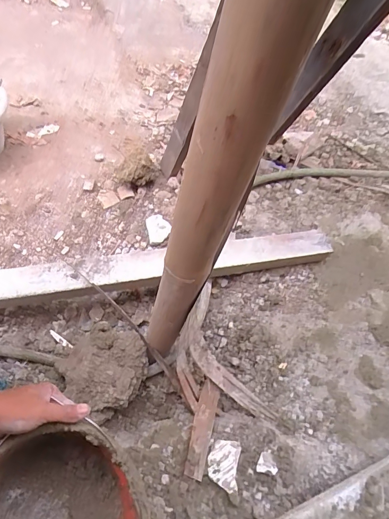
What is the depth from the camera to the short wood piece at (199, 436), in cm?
63.4
